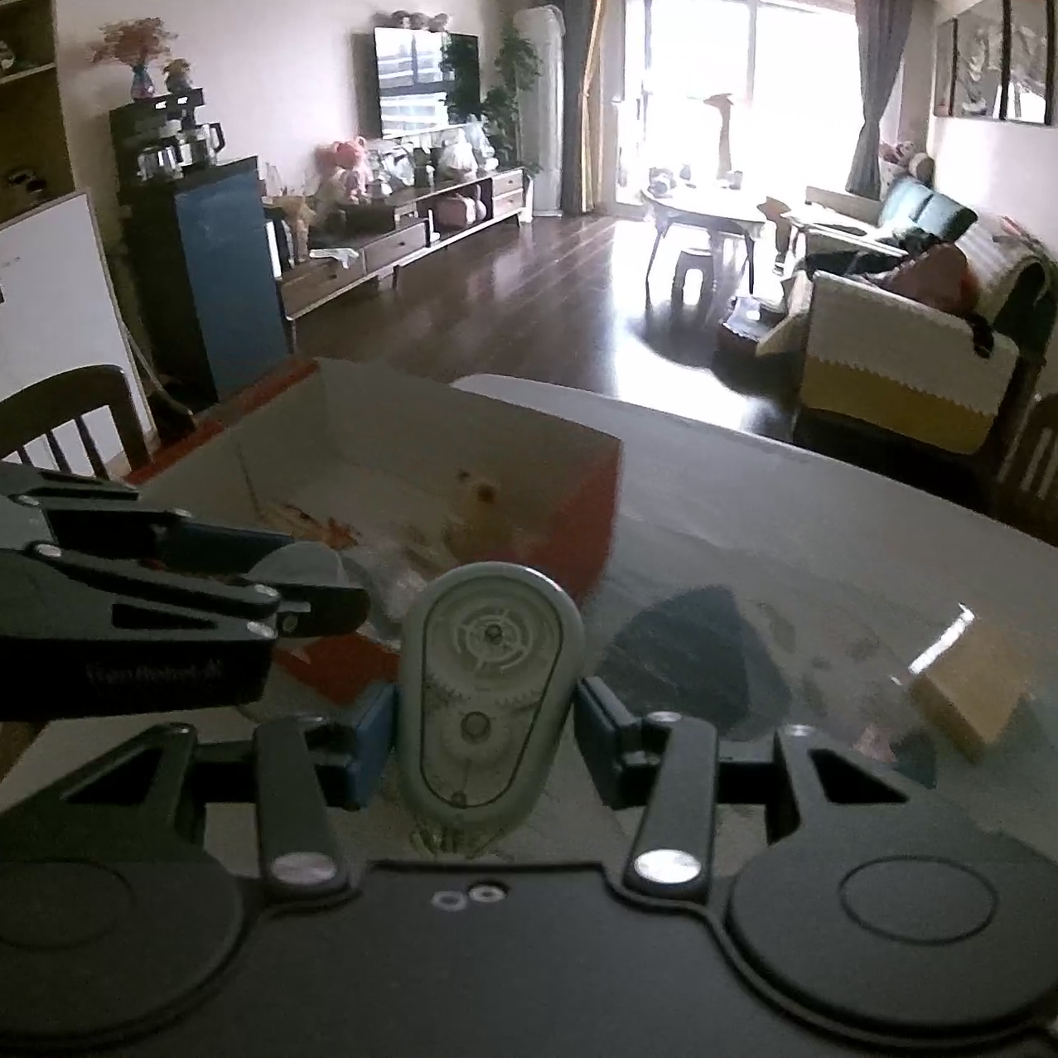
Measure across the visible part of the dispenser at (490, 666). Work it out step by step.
Real span: about 6.7 cm
Endpoints: (475, 847), (500, 562)
Apparent span = sqrt((500 - 475)^2 + (847 - 562)^2) = 286 px
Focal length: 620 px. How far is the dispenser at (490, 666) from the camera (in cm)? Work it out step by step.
Depth = focal length * real span / apparent span = 620 * 6.7 / 286 = 14.5 cm
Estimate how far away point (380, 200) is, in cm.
275.8
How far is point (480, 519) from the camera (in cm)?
40.7
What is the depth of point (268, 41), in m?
1.91
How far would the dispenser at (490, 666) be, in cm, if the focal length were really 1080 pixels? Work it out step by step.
Depth = focal length * real span / apparent span = 1080 * 6.7 / 286 = 25.3 cm
